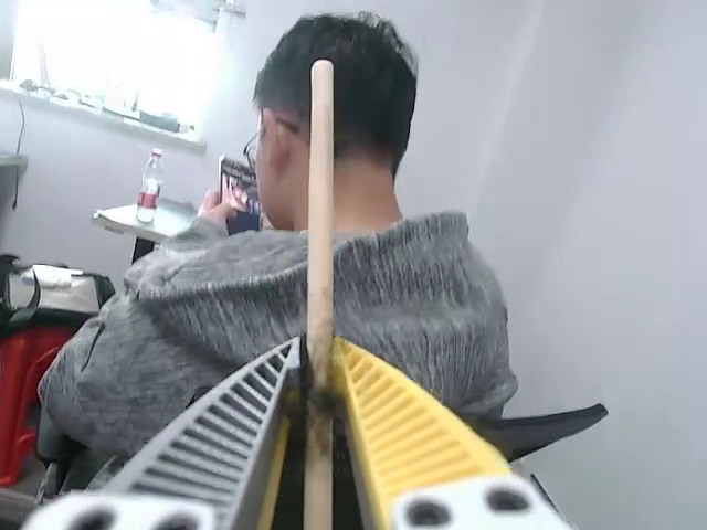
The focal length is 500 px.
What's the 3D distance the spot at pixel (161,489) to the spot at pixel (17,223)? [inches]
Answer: 94.3 in
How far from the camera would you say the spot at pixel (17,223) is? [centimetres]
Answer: 207.6 cm
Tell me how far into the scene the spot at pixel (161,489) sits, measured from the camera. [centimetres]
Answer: 7.8 cm
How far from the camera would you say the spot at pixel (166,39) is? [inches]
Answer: 79.5 in
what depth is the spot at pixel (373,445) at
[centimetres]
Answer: 9.3 cm
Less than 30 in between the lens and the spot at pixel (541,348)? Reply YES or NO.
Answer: NO
